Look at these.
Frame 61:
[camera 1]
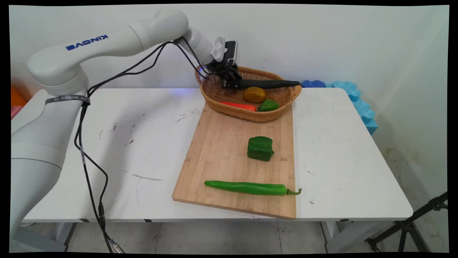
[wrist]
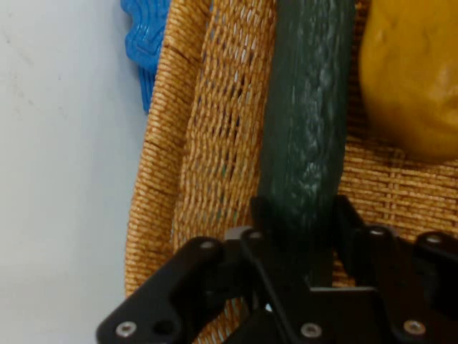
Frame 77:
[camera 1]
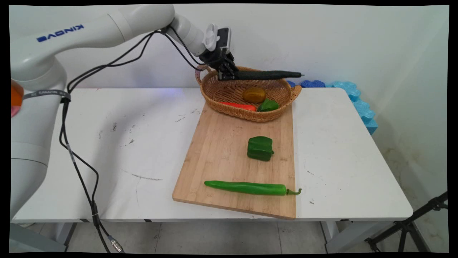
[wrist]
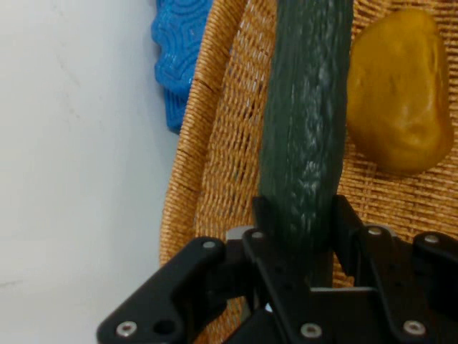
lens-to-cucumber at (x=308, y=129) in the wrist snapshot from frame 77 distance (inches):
6.9
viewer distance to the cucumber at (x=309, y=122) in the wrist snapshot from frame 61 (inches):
7.0
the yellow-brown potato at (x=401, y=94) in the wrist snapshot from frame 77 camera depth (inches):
9.1
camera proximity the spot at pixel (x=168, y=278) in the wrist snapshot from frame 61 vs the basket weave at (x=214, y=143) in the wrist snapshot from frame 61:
spot at pixel (x=168, y=278) in the wrist snapshot from frame 61
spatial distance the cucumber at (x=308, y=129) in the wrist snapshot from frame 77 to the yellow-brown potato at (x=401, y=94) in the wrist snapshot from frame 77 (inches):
3.3
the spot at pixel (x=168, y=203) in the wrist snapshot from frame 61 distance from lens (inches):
8.3
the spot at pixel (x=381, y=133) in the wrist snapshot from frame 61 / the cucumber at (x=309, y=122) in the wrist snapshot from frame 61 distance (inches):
1.8
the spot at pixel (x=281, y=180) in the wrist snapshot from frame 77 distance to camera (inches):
7.2
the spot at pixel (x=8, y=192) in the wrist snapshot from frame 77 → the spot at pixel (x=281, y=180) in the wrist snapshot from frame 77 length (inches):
9.5
